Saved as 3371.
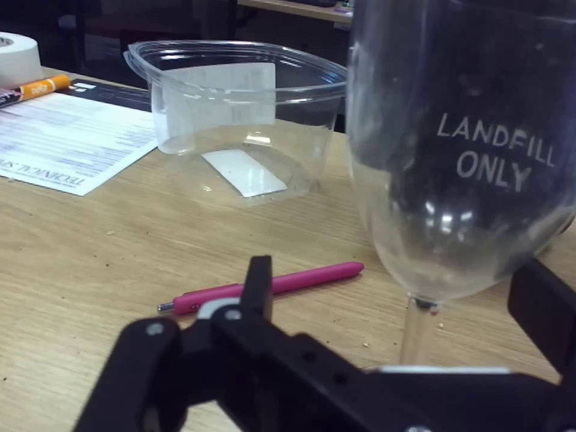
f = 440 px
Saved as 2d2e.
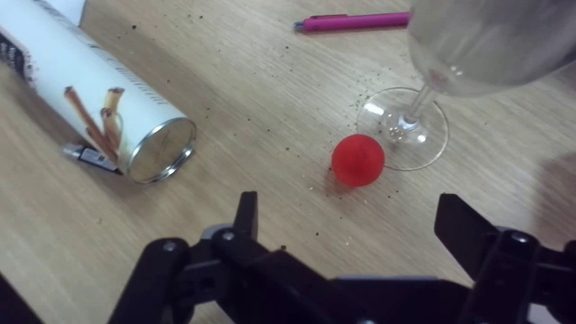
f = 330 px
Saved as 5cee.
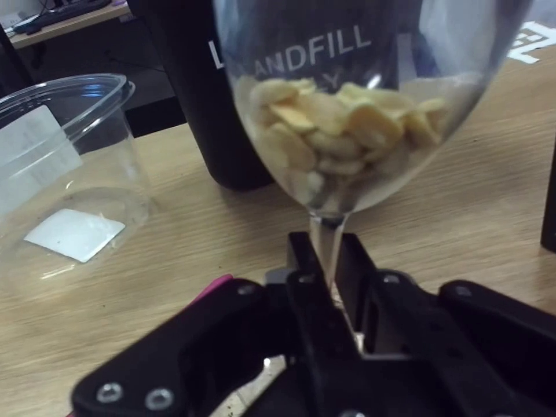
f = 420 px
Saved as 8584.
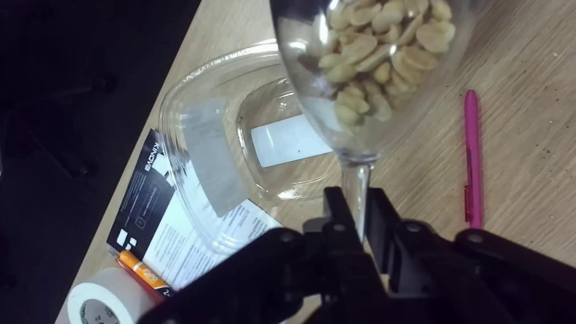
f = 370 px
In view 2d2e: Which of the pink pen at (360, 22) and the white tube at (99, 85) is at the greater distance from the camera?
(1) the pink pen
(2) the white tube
1
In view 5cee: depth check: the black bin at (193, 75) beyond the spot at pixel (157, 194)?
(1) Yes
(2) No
2
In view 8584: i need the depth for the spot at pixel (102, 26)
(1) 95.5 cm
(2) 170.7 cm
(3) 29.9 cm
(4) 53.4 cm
2
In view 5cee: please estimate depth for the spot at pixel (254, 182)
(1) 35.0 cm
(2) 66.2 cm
1
